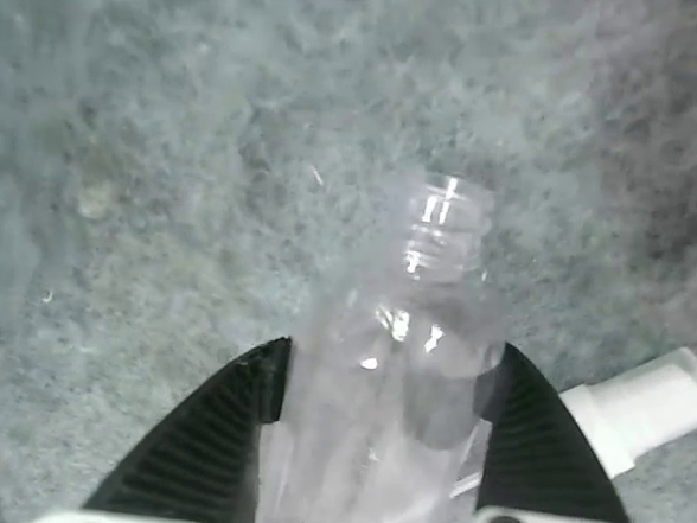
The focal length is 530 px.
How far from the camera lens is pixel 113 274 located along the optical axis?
0.430 ft

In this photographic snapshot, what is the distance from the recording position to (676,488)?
152mm

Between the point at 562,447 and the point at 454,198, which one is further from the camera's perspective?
the point at 454,198

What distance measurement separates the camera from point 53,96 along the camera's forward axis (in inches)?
4.48

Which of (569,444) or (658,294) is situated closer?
(569,444)

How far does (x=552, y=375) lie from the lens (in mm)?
138

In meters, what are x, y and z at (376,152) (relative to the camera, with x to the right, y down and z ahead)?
(0.006, -0.023, 0.115)

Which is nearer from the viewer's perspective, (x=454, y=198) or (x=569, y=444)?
(x=569, y=444)

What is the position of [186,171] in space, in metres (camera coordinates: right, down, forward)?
(-0.036, -0.020, 0.119)

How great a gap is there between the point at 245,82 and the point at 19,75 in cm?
4.7

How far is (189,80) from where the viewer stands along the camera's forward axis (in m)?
0.111

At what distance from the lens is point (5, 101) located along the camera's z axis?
0.376 feet

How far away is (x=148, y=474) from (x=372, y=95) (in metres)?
0.081

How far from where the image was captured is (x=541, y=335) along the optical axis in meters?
0.133

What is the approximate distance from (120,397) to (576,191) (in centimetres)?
12.8

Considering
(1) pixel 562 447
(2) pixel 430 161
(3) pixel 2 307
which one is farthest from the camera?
(3) pixel 2 307

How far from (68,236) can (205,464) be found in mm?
68

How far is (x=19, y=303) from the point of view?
136mm

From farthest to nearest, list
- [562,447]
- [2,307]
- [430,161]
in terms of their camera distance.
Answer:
[2,307], [430,161], [562,447]

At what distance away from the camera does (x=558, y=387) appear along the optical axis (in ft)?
0.457

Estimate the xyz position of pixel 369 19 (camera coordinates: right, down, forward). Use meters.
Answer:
(0.004, -0.047, 0.104)

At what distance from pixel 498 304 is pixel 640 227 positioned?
36 mm
